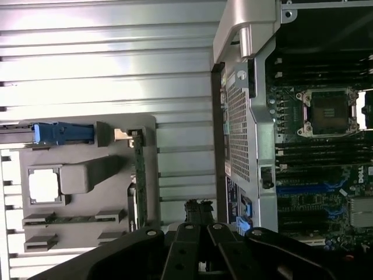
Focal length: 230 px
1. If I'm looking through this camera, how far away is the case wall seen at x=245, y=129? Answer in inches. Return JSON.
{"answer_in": 9.3}
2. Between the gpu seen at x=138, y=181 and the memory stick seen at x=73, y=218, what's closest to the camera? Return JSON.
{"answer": "gpu"}
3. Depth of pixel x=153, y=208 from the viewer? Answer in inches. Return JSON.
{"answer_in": 14.5}
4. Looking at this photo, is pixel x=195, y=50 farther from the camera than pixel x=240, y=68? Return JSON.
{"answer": true}
